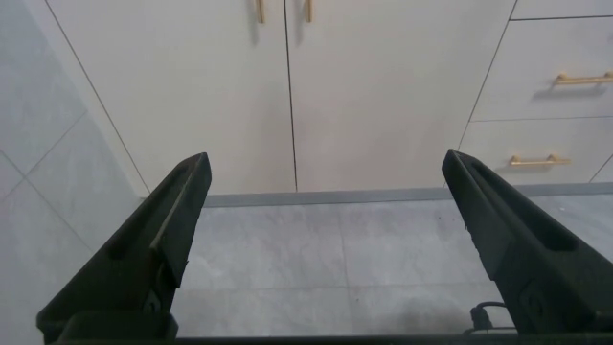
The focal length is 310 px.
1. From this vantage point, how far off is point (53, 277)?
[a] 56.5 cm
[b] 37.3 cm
a
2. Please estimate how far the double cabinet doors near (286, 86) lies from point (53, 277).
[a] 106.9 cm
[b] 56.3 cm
b
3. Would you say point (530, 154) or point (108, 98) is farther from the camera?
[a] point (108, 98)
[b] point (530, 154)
b
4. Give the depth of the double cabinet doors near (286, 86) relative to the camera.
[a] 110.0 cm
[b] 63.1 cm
b
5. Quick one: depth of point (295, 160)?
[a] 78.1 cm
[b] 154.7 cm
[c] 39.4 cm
a
